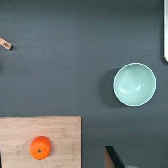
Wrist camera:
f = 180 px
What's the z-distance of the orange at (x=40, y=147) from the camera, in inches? 21.1 in
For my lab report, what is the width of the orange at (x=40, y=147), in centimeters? 6.7 cm
